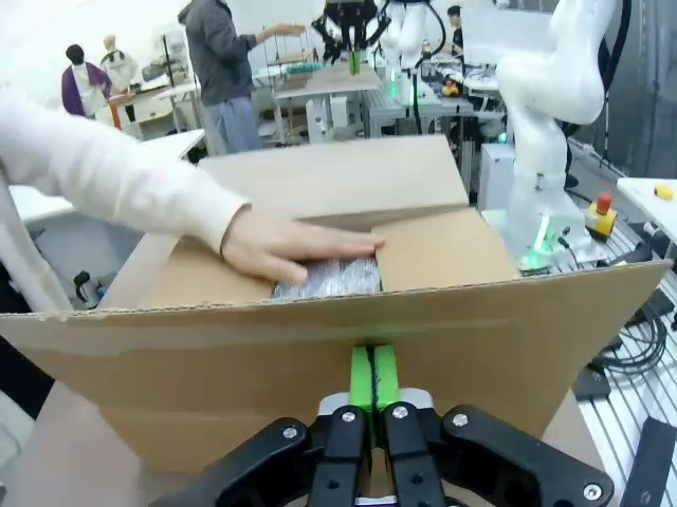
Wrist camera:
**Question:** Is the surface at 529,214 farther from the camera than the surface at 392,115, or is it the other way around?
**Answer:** surface at 392,115

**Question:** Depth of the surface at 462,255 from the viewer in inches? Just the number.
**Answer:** 13.9

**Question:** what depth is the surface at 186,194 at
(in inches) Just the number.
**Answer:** 14.6

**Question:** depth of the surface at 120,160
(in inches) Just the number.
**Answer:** 14.4

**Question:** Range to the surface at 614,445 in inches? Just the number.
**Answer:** 15.0

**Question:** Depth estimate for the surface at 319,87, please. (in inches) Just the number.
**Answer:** 76.3

